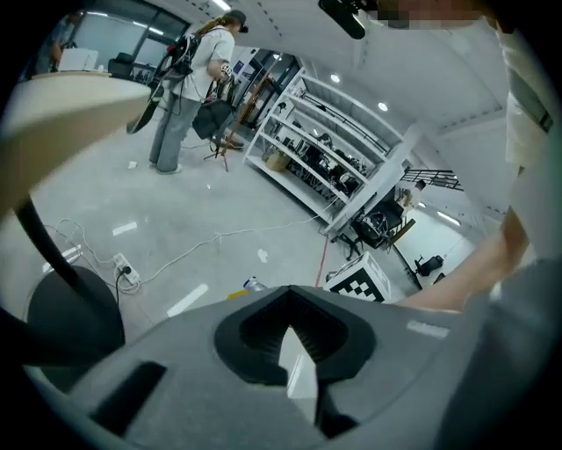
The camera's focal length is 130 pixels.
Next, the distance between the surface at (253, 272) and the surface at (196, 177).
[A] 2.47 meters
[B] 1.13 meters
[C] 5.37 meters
[B] 1.13 meters
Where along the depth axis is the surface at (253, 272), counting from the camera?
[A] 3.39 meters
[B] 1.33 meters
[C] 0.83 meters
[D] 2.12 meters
[C] 0.83 meters
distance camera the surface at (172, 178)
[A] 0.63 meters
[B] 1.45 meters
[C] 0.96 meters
[C] 0.96 meters
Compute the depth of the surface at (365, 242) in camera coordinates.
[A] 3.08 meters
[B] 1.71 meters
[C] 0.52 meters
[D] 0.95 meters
[B] 1.71 meters
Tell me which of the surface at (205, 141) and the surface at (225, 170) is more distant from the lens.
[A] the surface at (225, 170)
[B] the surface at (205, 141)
[B] the surface at (205, 141)
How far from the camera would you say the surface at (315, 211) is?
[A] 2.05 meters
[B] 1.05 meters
[A] 2.05 meters
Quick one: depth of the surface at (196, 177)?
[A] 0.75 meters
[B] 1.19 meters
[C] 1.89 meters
[B] 1.19 meters
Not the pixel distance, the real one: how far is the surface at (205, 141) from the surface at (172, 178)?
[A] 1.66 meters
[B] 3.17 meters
[A] 1.66 meters
